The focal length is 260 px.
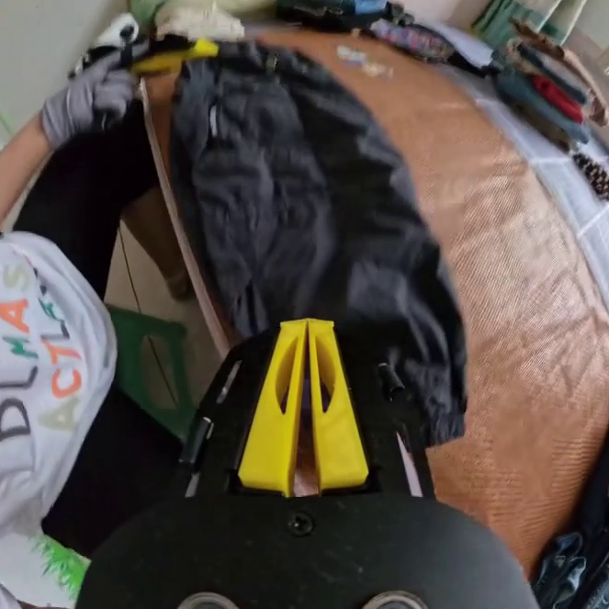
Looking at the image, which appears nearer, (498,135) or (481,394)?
(481,394)

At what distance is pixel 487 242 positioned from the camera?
16.58 inches

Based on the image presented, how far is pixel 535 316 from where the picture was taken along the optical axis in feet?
1.287

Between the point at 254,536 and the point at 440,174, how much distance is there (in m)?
0.599

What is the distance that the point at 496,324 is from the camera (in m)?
0.372

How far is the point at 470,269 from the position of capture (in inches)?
15.56

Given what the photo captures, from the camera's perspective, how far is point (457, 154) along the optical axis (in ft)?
1.598

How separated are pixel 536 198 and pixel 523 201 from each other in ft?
0.291

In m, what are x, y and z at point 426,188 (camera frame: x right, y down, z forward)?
(0.228, -0.225, 0.435)

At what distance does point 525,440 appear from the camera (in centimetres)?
31.3

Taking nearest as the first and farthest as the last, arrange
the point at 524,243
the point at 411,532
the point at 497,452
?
the point at 411,532 → the point at 497,452 → the point at 524,243

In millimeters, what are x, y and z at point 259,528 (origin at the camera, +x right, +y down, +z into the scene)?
(-10, 46, 41)

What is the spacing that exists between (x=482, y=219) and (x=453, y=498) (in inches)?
20.28

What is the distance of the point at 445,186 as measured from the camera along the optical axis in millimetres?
446

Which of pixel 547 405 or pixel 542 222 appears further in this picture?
pixel 542 222

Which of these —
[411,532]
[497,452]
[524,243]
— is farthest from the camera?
[524,243]

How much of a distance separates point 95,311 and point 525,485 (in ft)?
2.914

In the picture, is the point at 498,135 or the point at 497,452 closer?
the point at 497,452

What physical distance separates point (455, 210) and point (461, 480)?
0.475 m

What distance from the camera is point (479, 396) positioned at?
13.08 inches

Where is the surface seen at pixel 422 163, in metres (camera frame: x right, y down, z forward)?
(0.236, -0.293, 0.456)

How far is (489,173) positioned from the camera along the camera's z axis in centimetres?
48.7

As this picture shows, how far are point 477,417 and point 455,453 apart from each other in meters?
0.068
